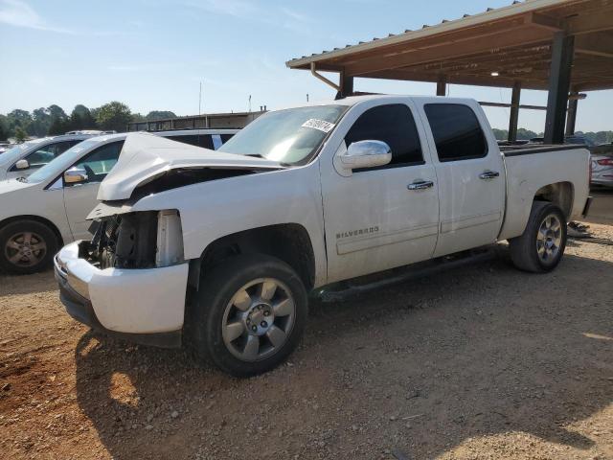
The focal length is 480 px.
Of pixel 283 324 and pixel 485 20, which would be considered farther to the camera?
pixel 485 20

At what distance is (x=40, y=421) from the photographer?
2.91 m

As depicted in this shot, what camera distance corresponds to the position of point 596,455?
247 cm

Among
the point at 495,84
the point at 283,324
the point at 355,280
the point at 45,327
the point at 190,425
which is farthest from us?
the point at 495,84

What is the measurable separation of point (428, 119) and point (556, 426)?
2.75 m

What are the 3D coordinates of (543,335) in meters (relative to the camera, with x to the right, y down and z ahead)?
(1.94, 0.87, 3.93)

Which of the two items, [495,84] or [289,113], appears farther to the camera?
[495,84]

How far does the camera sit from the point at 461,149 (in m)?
4.62

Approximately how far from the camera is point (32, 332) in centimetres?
421

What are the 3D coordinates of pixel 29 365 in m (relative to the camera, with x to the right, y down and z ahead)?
(-2.08, 1.02, 3.59)

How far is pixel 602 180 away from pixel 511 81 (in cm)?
762

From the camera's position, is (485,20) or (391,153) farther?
(485,20)

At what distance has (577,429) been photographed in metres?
2.69

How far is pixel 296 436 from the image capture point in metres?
2.72

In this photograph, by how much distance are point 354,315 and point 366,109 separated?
1.86 metres

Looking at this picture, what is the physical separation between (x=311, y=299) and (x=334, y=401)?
185 cm

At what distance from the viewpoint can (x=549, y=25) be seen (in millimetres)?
8695

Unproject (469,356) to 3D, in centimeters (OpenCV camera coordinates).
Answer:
(123, 95, 360)

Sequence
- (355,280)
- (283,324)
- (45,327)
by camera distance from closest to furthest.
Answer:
(283,324), (45,327), (355,280)

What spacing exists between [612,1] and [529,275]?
17.4ft

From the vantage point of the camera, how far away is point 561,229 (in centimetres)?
577

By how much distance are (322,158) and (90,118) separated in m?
78.6

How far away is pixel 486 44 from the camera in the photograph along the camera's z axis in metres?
10.6
